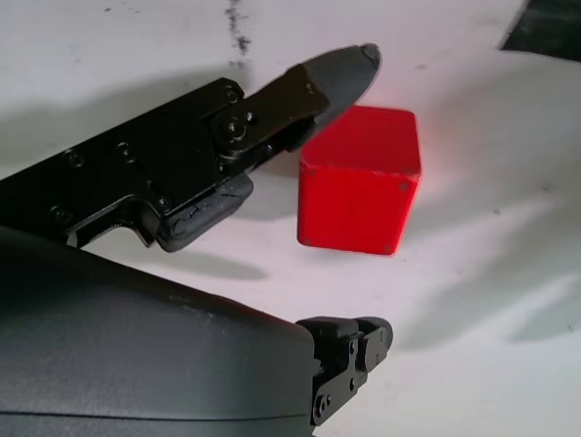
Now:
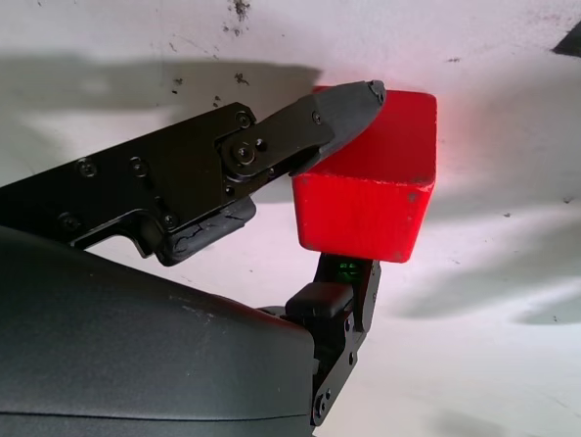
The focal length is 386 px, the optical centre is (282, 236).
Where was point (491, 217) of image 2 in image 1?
[481, 216]
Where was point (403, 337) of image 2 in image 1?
[419, 370]
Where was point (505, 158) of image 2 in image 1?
[482, 154]
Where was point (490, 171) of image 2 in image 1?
[471, 169]
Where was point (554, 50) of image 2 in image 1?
[500, 50]
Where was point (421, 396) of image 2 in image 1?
out of view
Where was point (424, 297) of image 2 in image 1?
[434, 317]
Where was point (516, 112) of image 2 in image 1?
[482, 108]
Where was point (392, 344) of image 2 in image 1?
[410, 381]
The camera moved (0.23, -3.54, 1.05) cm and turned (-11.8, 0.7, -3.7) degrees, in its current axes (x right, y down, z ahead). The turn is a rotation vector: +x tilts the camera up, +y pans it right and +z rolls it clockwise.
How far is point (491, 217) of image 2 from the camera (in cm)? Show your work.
Same point in image 1: (481, 216)
Lens distortion: small
Corrected for the turn = (481, 216) rotated by (11.8, -0.7, 3.7) degrees = (484, 148)
Shift in y = 148 - 217 = -69 px
Pixels from centre = 148 - 236 = -88 px
Depth = (focal length · move down - pixels from centre · move ahead) / shift = (386 · (-3.54) - (-88) · 1.05) / (-69) = (-1366.44 - (-92.4)) / (-69) = -1274.04 / (-69) = 18.5 cm
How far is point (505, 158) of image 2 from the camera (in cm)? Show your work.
Same point in image 1: (482, 154)
Lens distortion: small
Corrected for the turn = (482, 154) rotated by (11.8, -0.7, 3.7) degrees = (497, 81)
Shift in y = 81 - 158 = -77 px
Pixels from centre = 81 - 236 = -155 px
Depth = (focal length · move down - pixels from centre · move ahead) / shift = (386 · (-3.54) - (-155) · 1.05) / (-77) = (-1366.44 - (-162.75)) / (-77) = -1203.69 / (-77) = 15.6 cm
